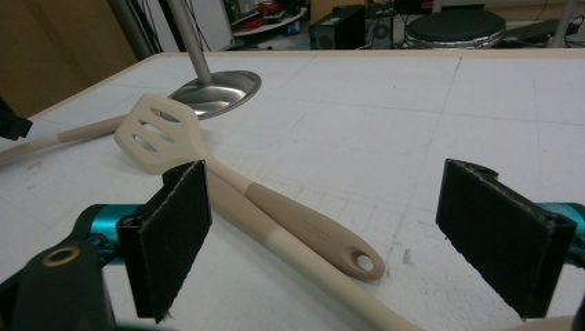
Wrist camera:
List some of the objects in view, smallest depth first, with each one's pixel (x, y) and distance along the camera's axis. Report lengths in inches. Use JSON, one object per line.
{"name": "beige slotted spatula", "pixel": [160, 133], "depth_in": 14.5}
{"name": "beige kitchen utensil", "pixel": [108, 126], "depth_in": 15.1}
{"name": "metal stand", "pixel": [211, 94], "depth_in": 15.7}
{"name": "black round stool", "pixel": [451, 28], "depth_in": 39.6}
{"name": "metal stand", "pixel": [558, 42], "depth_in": 57.9}
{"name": "black computer tower", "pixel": [378, 17], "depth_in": 63.0}
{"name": "black computer tower", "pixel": [344, 28], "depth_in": 64.2}

